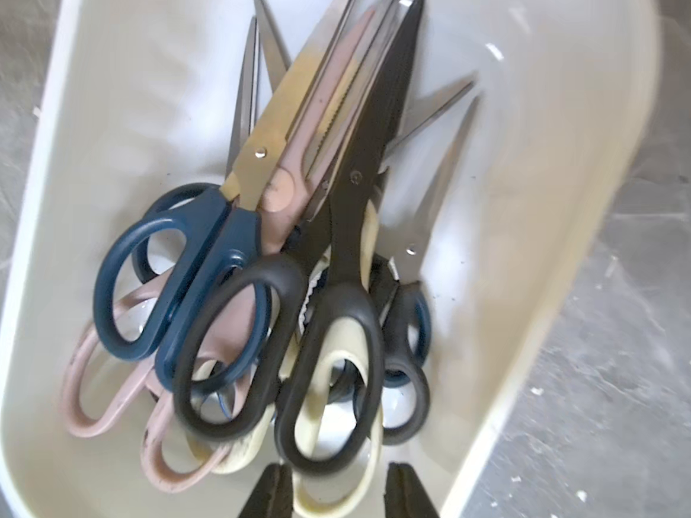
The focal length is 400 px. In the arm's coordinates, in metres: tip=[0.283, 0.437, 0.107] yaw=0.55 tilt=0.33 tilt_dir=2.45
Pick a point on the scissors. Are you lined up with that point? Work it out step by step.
Scissors: pixel (344, 321)
Going straight down, the gripper lands at: (348, 361)
Error right in the image ≈ 0.000 m
Error up in the image ≈ 0.022 m
Image right, in the arm's axes = (cos(yaw), sin(yaw)) = (cos(0.55), sin(0.55)) = (0.853, 0.523)
Image up, in the arm's axes = (-sin(yaw), cos(yaw)) = (-0.523, 0.853)
Move = error right × image right + error up × image up = 0.000 × (0.853, 0.523) + 0.022 × (-0.523, 0.853) = (-0.012, 0.019) m
New position = tip + move = (0.283, 0.437) + (-0.012, 0.019) = (0.271, 0.456) m
Length of the move = √((-0.012)² + 0.019²) = 0.022 m
Lined up (within 0.02 m)? 0.022 ≥ 0.02, so no
